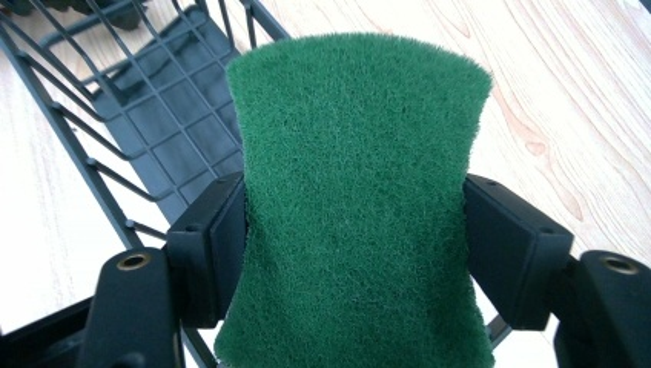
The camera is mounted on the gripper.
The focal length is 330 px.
The point at (387, 72) or the point at (562, 207), farther from camera?
The point at (562, 207)
The point at (645, 164) or the point at (375, 158), farther from camera?
The point at (645, 164)
What's the camera's distance to the green sponge at (356, 200)? I need it in mm.
83 mm
The point at (393, 140) — depth? I need it in mm.
85 mm
Say the depth of the point at (390, 75). I need it in mm.
86 mm
